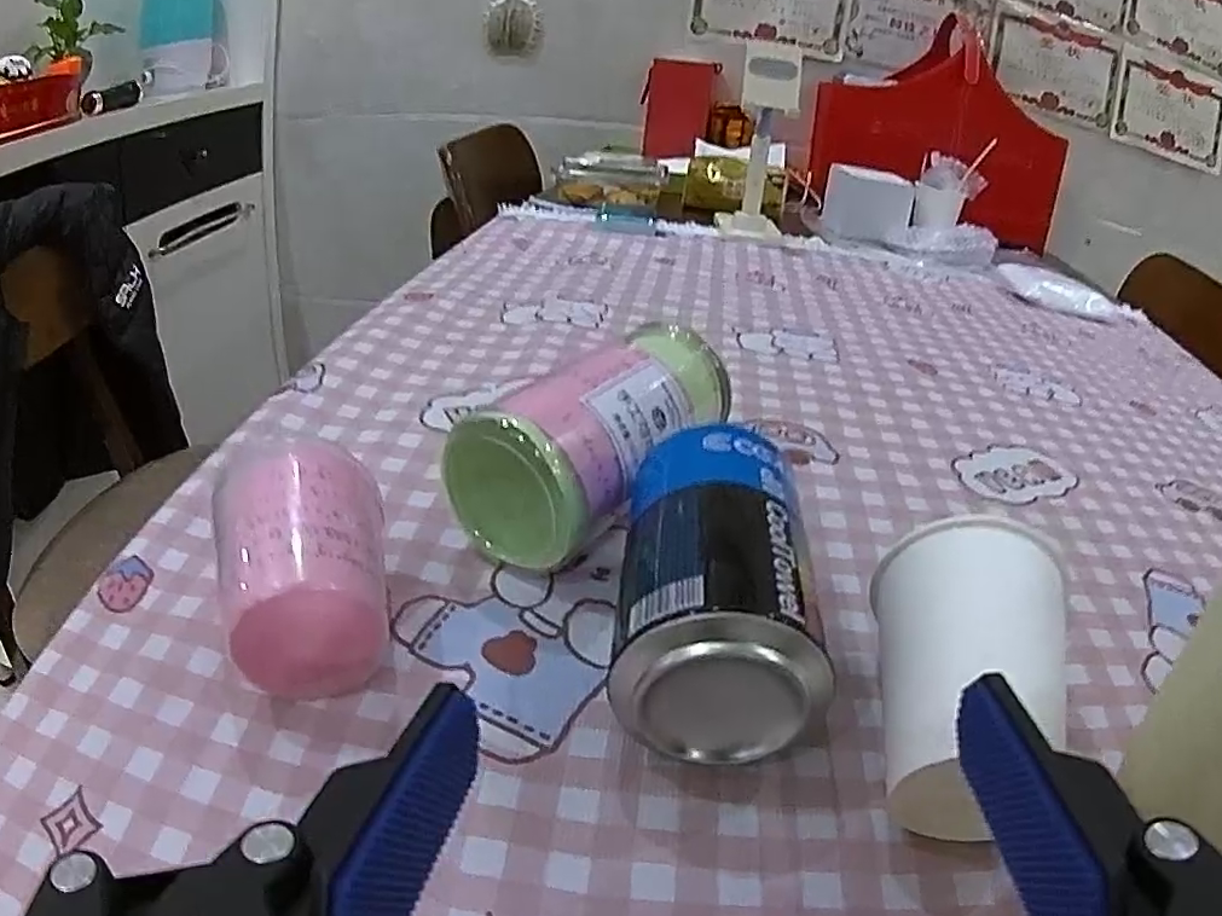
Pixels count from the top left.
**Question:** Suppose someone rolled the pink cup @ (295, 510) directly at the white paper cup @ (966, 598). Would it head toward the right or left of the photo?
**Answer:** right

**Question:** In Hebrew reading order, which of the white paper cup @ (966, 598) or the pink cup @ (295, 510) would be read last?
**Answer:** the pink cup

